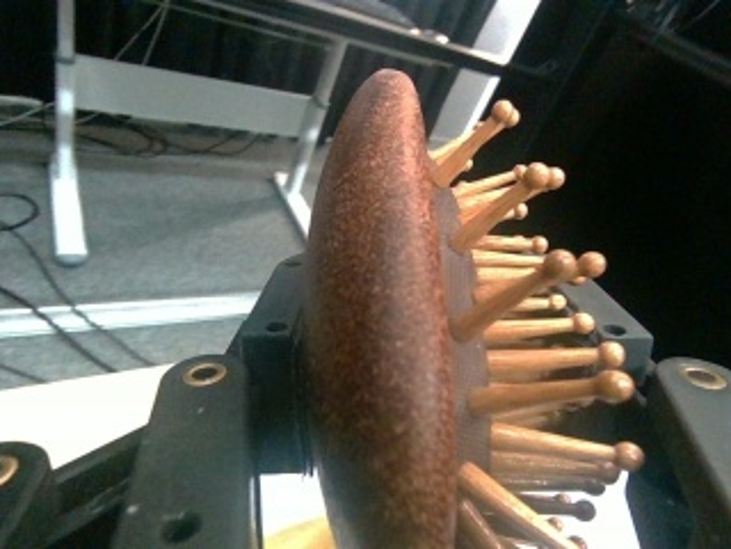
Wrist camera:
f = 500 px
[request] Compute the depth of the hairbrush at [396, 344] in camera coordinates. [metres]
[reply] Its depth is about 0.063 metres.
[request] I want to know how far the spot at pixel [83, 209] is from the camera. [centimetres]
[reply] It's 147.6 centimetres away.
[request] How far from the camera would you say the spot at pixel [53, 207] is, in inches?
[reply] It's about 55.3 inches away.
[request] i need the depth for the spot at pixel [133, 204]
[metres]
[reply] Looks like 1.566 metres.
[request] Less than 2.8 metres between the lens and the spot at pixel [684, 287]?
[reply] Yep.
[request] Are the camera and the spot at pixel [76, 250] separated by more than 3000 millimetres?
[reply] Nope.
